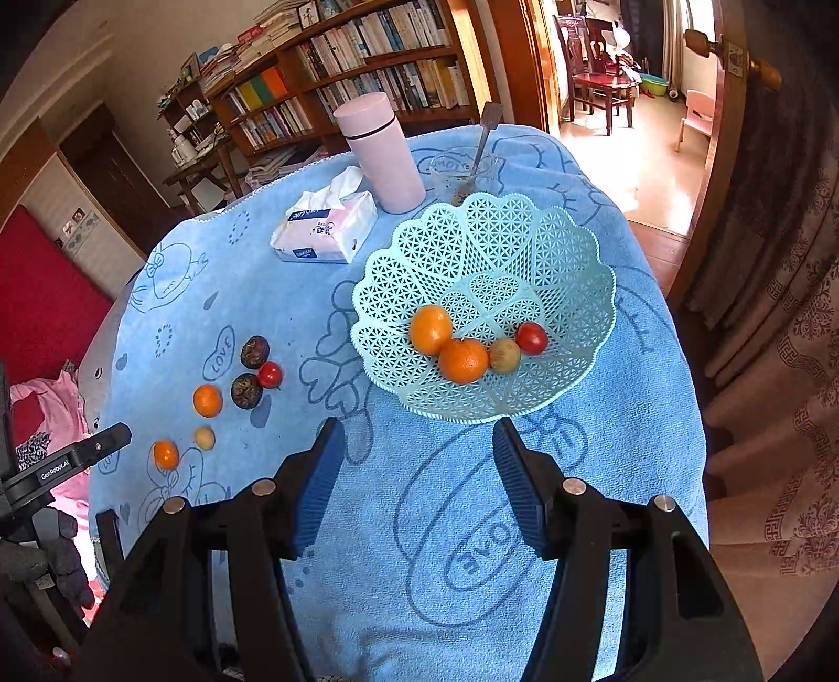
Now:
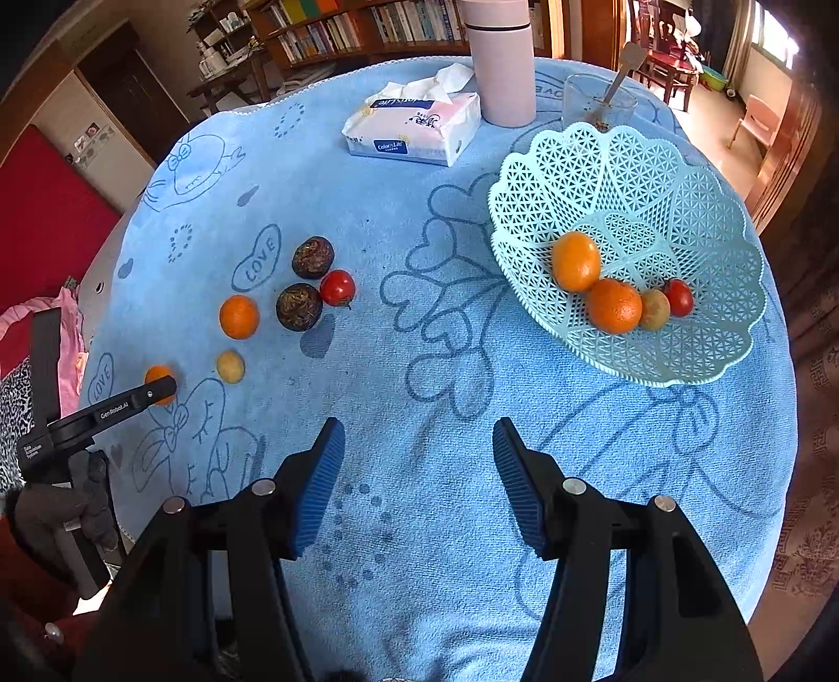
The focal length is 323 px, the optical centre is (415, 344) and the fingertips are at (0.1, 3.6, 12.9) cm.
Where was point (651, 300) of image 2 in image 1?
[496, 348]
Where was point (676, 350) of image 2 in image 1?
[525, 387]
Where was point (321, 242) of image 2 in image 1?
[258, 340]
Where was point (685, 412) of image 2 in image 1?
[546, 439]
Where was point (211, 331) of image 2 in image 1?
[190, 412]
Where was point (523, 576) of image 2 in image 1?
[413, 585]
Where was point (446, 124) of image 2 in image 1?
[339, 229]
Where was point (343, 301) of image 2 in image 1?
[274, 385]
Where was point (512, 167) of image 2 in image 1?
[376, 262]
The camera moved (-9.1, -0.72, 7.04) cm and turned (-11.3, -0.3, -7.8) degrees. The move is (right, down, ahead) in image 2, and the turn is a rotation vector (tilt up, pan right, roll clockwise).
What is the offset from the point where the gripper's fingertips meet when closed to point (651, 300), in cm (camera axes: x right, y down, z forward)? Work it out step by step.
Match in image 1: (496, 348)
Lens distortion: too large to triangulate
Estimated depth ~ 17.2 cm
Right of the camera ~ 15.7 cm
Down from the camera ~ -2.9 cm
From the fingertips = (right, down, depth) - fingertips = (15.7, -2.9, 17.2) - (0.1, 3.6, 12.9) = (15.6, -6.5, 4.3) cm
Between the fingers? no
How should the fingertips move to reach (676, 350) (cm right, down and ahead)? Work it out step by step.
Match in image 1: (525, 387)
Lens distortion: too large to triangulate
Estimated depth ~ 16.2 cm
Right of the camera ~ 17.2 cm
Down from the camera ~ 0.4 cm
From the fingertips = (right, down, depth) - fingertips = (17.2, 0.4, 16.2) - (0.1, 3.6, 12.9) = (17.1, -3.2, 3.3) cm
Between the fingers? no
